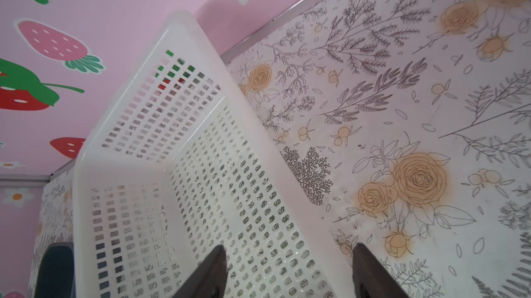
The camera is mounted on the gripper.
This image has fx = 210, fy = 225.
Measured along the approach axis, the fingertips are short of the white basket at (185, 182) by 19.8 centimetres.
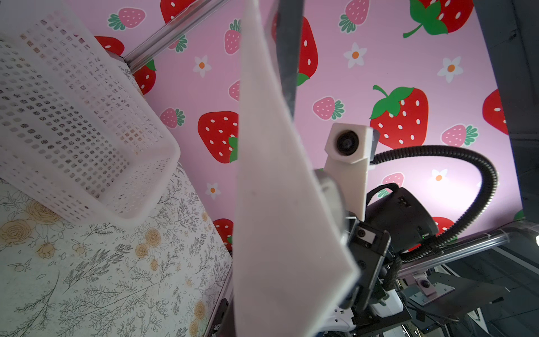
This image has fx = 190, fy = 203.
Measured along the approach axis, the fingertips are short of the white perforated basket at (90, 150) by 29.7 centimetres.
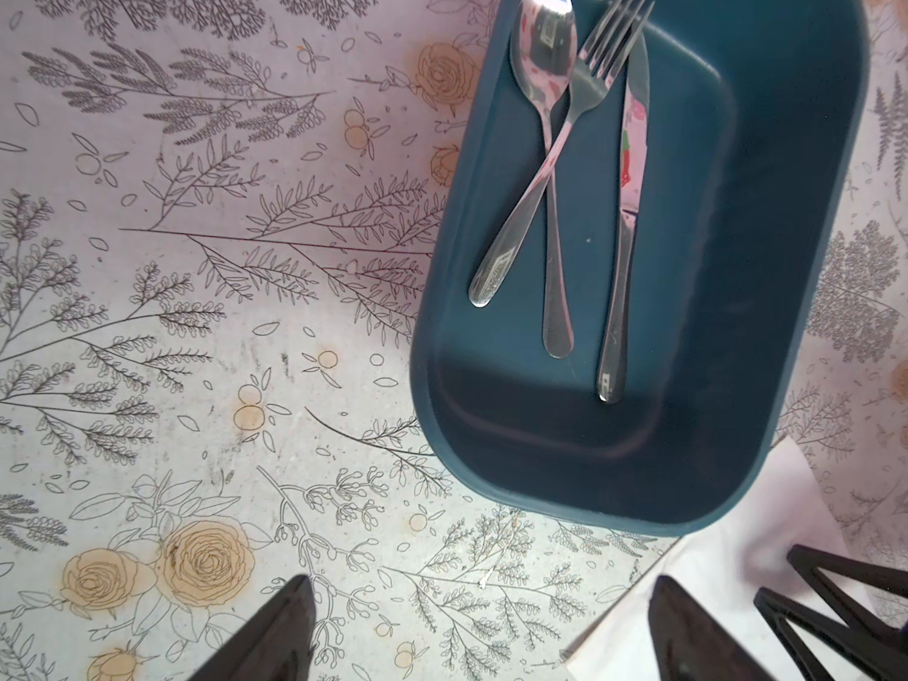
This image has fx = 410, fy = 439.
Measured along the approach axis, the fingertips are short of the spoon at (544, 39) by 17.3 centimetres.
